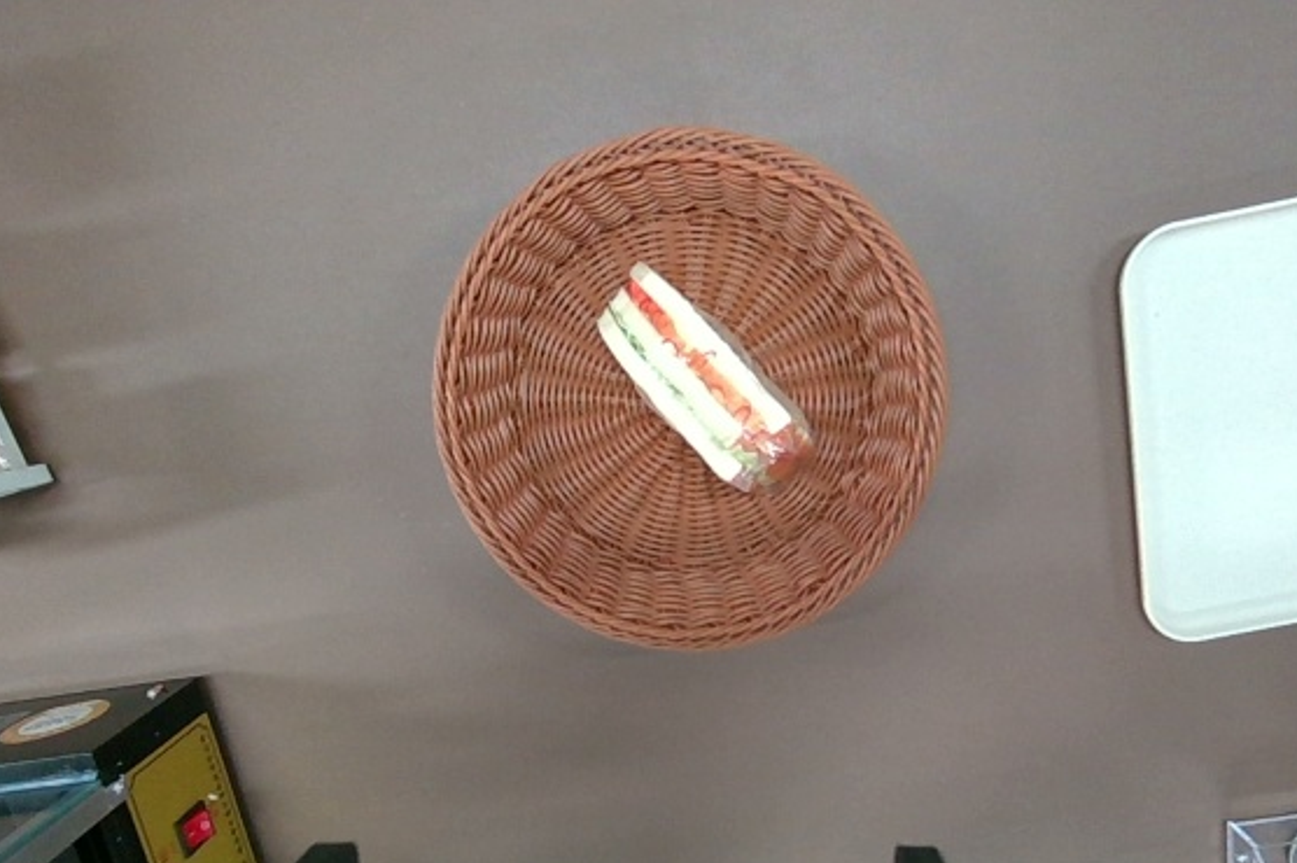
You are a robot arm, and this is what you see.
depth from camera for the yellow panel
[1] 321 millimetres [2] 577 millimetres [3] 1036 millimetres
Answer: 2
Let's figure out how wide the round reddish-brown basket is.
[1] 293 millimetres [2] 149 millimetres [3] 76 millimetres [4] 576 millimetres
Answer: 1
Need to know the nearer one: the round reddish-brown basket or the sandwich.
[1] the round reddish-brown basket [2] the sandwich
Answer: 2
